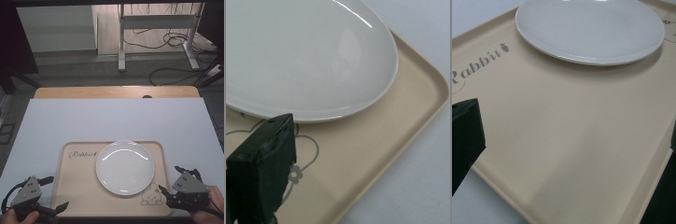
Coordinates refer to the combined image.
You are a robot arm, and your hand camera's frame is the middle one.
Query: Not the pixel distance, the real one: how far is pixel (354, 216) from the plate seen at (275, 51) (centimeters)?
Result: 15.8 cm
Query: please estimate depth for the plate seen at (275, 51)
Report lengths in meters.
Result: 0.220 m
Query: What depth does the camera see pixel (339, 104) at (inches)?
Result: 8.0 in
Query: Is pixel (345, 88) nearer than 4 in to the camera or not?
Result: No
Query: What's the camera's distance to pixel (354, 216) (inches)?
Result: 6.1 in
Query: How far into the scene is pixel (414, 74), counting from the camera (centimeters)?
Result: 25.2 cm
